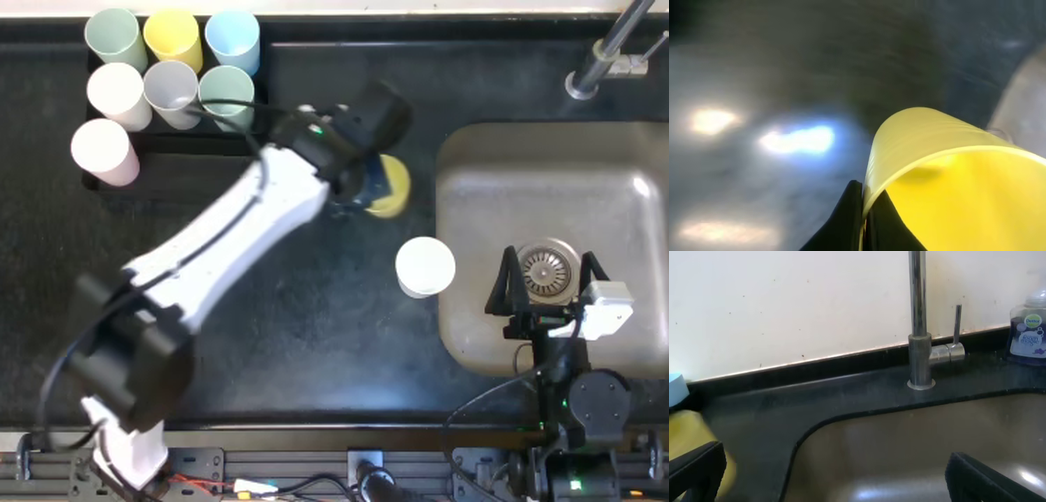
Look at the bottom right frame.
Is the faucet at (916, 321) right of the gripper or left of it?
right

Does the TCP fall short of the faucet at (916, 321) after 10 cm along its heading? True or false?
true

